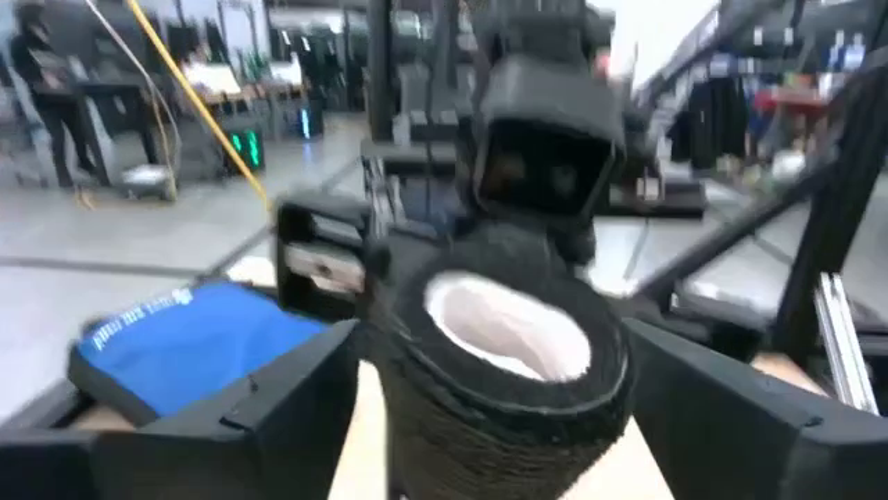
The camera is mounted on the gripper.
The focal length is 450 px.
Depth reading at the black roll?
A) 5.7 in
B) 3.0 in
B
